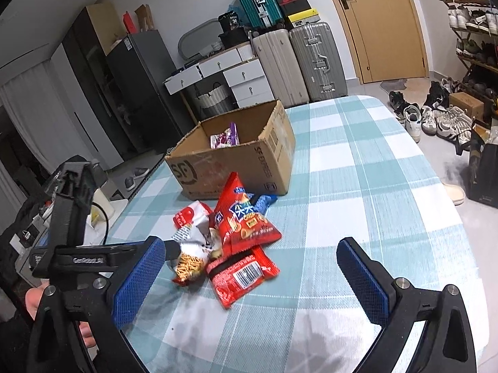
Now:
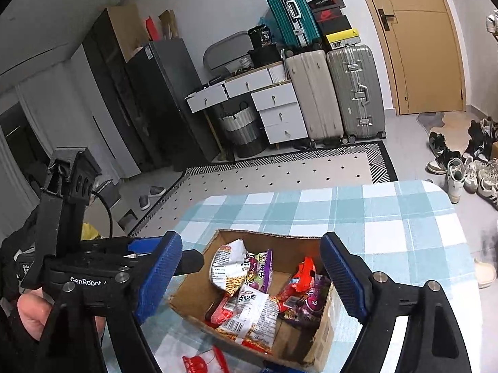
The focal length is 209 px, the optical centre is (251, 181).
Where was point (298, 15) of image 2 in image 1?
[262, 0]
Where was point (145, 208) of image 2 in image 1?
[130, 188]
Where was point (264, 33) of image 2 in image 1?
[232, 18]
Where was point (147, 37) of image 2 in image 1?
[125, 30]
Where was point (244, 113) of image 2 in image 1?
[217, 90]
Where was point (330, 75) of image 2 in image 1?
[293, 50]
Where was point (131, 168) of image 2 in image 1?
[114, 159]
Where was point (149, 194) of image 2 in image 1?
[134, 176]
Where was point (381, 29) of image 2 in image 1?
[341, 8]
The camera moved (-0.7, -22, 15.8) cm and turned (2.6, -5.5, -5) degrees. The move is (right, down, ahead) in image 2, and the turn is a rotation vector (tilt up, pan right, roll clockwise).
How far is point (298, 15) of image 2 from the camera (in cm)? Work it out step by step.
In image 1: (262, 0)
Lens distortion: too large to triangulate
Depth by eye ≈ 122.5 cm
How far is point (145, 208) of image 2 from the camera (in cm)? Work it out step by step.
In image 1: (130, 188)
Lens distortion: too large to triangulate
Depth by eye ≈ 205.4 cm
